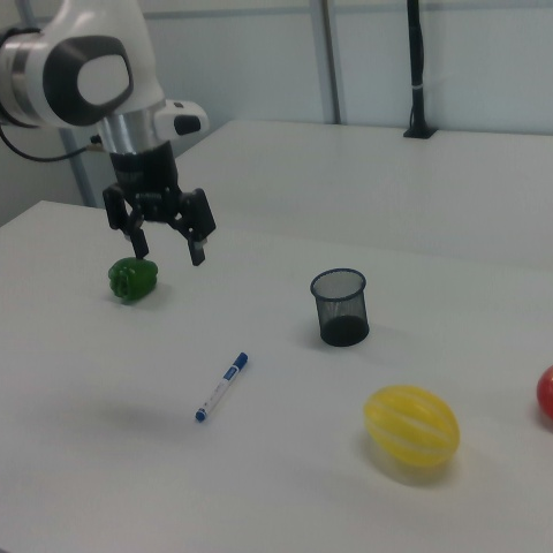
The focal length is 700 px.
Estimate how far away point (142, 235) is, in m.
0.960
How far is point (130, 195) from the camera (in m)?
0.904
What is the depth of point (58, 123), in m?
0.734
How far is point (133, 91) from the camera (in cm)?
79.5
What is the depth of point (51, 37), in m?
0.713
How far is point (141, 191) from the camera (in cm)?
86.0
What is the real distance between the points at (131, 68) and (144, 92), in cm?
3.3
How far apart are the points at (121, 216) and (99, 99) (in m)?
0.251
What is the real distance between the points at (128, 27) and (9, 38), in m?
0.123
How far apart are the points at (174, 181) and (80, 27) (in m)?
0.217
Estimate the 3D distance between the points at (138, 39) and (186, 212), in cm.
22.4
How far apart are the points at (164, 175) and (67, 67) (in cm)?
19.3
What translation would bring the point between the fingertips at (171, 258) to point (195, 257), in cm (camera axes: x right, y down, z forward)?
3.9, -0.1, -3.3
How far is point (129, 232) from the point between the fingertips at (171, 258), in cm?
6.5
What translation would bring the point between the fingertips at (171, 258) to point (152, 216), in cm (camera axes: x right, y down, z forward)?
-1.4, -5.4, -4.4
